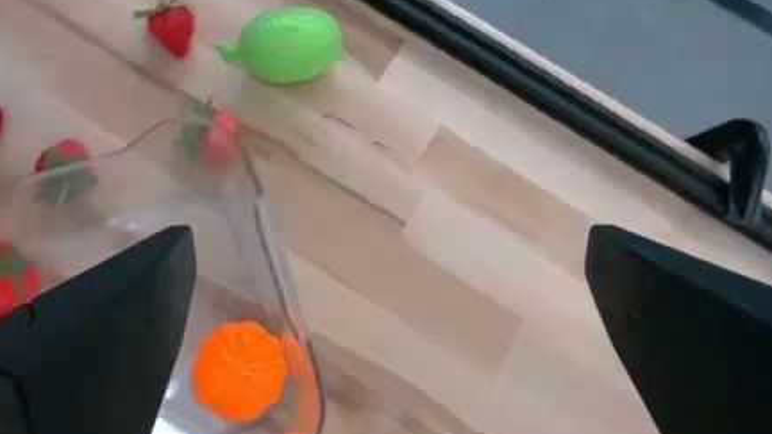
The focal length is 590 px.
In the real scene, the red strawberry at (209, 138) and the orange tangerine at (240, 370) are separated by 15.2 cm, point to point.
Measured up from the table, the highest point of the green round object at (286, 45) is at 4.4 cm.
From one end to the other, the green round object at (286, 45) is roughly 8.1 cm.
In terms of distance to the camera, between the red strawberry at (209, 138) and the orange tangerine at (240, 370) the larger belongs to the red strawberry.
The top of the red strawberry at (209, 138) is 2.1 cm above the table.
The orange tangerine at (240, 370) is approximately 5.0 cm in width.
